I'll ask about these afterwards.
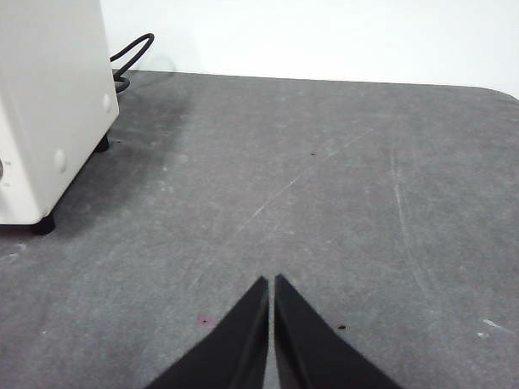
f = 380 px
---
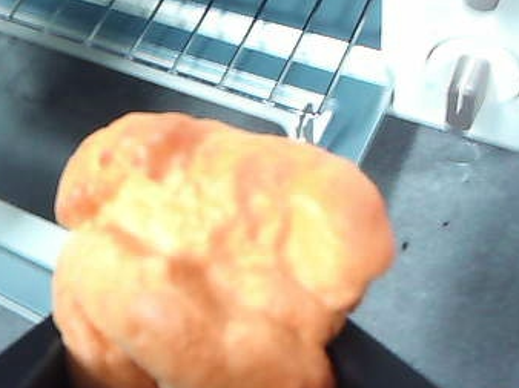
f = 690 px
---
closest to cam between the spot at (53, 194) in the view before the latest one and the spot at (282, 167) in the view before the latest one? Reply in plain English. The spot at (53, 194) in the view before the latest one.
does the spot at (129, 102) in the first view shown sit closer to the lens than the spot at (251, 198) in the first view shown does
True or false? false
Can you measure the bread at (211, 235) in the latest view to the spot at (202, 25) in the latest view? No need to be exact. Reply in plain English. ~0.31 meters
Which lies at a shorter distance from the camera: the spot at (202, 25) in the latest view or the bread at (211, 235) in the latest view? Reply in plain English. The bread at (211, 235) in the latest view is closest.
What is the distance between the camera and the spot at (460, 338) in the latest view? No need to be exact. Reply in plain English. Approximately 0.31 meters.
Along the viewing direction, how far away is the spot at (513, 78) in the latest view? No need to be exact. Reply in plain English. 0.27 meters from the camera.
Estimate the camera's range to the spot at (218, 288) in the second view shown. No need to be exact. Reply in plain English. That's 0.09 meters.
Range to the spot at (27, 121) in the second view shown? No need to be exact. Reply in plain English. It's about 0.39 meters away.
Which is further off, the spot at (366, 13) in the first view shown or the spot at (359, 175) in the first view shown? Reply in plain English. The spot at (366, 13) in the first view shown is further away.
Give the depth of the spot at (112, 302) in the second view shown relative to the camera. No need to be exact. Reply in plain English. Roughly 0.09 meters.
